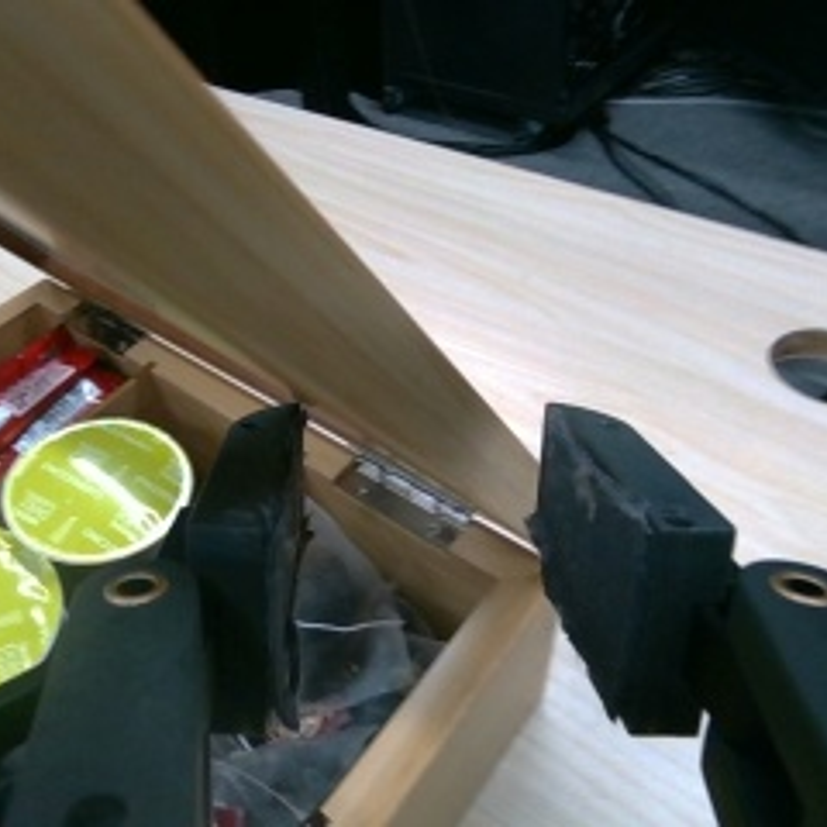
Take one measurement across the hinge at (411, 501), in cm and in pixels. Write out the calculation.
Physical span ≈ 3.6 cm
Edges: (353, 466), (460, 530)
Span in pixels = √((460 - 353)² + (530 - 466)²) = 125 px
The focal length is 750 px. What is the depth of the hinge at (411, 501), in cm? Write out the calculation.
Distance from the camera = focal length · physical span / span in pixels = 750 · 3.6 / 125 = 21.6 cm
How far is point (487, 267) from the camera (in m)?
0.399
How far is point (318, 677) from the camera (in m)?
0.190
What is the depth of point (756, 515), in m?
0.276
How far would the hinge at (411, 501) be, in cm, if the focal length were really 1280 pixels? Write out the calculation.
Distance from the camera = focal length · physical span / span in pixels = 1280 · 3.6 / 125 = 36.9 cm
